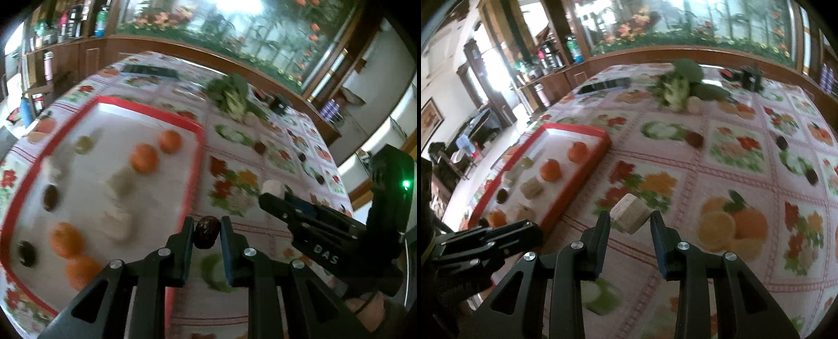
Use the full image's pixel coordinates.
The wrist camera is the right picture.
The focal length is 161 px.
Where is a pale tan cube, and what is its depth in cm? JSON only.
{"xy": [630, 217], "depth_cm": 10.8}
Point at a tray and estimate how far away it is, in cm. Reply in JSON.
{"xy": [588, 166], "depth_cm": 21.4}
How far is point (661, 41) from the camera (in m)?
0.861
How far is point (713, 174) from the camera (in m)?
0.181
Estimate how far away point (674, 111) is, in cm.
27.7
